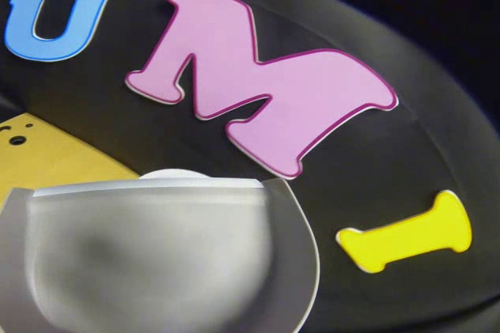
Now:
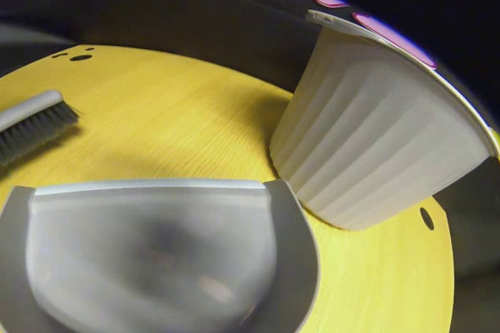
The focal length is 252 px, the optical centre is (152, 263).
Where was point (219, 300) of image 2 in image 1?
moved
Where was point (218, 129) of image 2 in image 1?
hidden
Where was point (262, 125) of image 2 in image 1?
hidden
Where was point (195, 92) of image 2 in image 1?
hidden
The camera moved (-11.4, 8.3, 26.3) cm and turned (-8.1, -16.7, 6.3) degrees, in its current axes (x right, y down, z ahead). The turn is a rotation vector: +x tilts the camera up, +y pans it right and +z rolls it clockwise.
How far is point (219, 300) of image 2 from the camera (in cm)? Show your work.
Match in image 1: it moved, so can't triangulate
Depth ≈ 15.9 cm
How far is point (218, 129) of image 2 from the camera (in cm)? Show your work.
Match in image 1: hidden, so can't triangulate
Depth ≈ 24.2 cm
